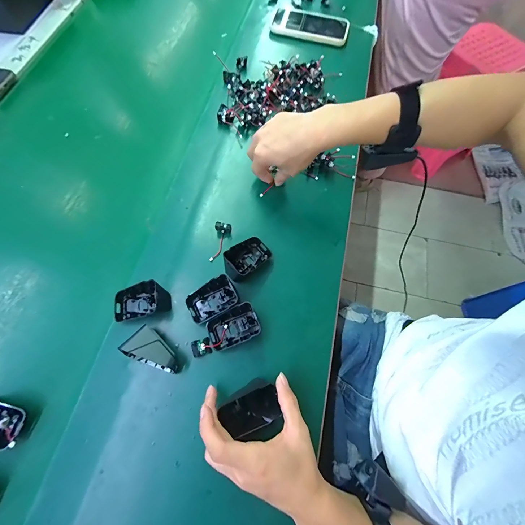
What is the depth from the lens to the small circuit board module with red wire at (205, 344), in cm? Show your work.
Edge pixels: (191, 349), (228, 329)
True size across the view: about 5.5 cm
Size in the image = sqrt((228 - 191)^2 + (349 - 329)^2) = 42 px
Focal length: about 260 px
Depth = focal length * true size / size in the image = 260 * 5.5 / 42 = 34.0 cm
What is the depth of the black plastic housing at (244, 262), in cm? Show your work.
Edge pixels: (225, 273), (263, 243)
True size across the view: about 6.9 cm
Size in the image = sqrt((263 - 225)^2 + (273 - 243)^2) = 48 px
Depth = focal length * true size / size in the image = 260 * 6.9 / 48 = 37.4 cm
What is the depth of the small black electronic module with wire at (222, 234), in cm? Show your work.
Edge pixels: (218, 221), (212, 262)
True size across the view: about 6.2 cm
Size in the image = sqrt((218 - 212)^2 + (262 - 221)^2) = 41 px
Depth = focal length * true size / size in the image = 260 * 6.2 / 41 = 39.3 cm
